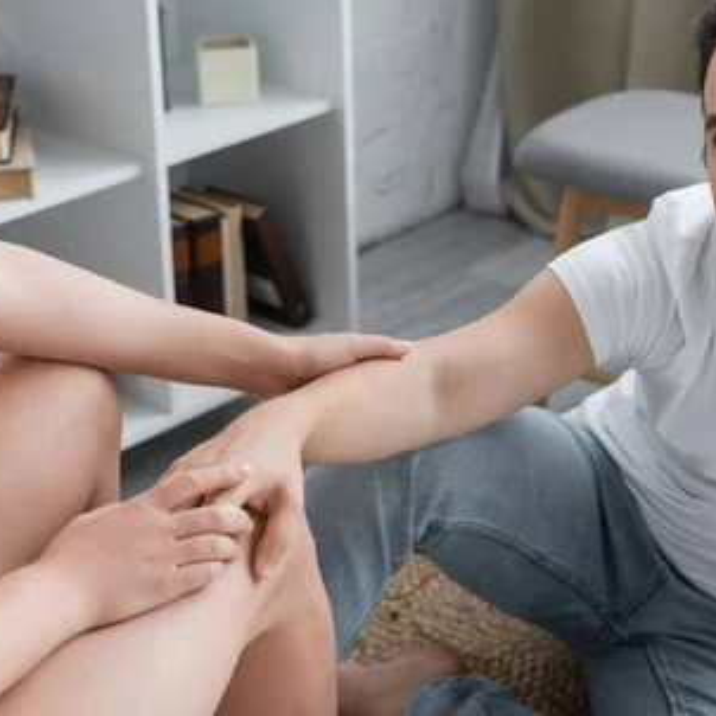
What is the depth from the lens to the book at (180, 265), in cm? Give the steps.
Opposite edges: (179, 217), (184, 304)
Real span across the line of sight: about 11.7 cm
Apparent span = sqrt((184 - 179)^2 + (304 - 217)^2) = 87 px
Focal length: about 1920 px
Distance from the camera = focal length * real span / apparent span = 1920 * 11.7 / 87 = 258.2 cm
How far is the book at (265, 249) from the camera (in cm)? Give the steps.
Opposite edges: (236, 193), (293, 327)
Real span across the line of sight: about 20.8 cm
Apparent span = sqrt((293 - 236)^2 + (327 - 193)^2) = 146 px
Distance from the camera = focal length * real span / apparent span = 1920 * 20.8 / 146 = 273.5 cm
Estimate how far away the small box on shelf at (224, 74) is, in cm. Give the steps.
Opposite edges: (228, 35), (228, 105)
Real span across the line of sight: about 9.5 cm
Apparent span = 105 - 35 = 70 px
Distance from the camera = focal length * real span / apparent span = 1920 * 9.5 / 70 = 260.6 cm
